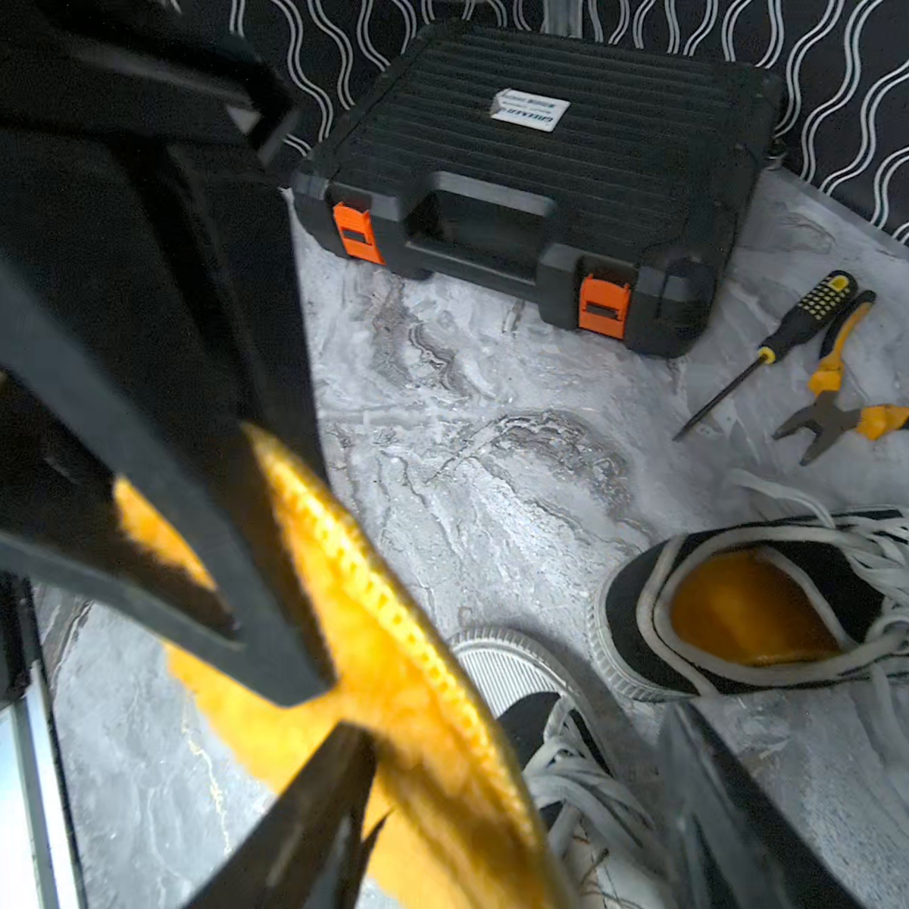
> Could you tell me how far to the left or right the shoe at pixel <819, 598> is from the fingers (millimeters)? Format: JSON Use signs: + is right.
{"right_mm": 151}
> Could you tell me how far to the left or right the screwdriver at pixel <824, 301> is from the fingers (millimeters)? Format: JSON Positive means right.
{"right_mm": 231}
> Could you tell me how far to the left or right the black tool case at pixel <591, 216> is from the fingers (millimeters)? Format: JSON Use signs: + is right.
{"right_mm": 50}
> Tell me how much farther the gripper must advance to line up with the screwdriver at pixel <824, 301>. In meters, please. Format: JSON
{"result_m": 0.337}
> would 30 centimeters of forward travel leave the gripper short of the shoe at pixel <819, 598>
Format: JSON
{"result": false}
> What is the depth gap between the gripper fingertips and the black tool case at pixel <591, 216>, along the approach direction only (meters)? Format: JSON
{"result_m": 0.352}
